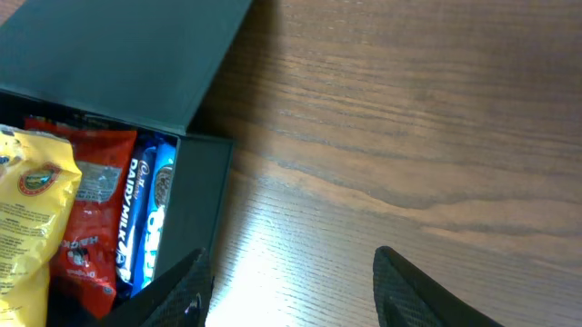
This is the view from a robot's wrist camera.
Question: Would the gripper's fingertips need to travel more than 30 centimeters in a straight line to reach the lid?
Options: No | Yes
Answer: No

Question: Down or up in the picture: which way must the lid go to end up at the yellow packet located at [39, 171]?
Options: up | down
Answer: down

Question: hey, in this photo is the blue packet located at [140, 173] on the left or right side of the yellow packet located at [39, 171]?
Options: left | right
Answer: right

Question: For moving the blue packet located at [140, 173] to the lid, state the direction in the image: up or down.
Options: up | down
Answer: up

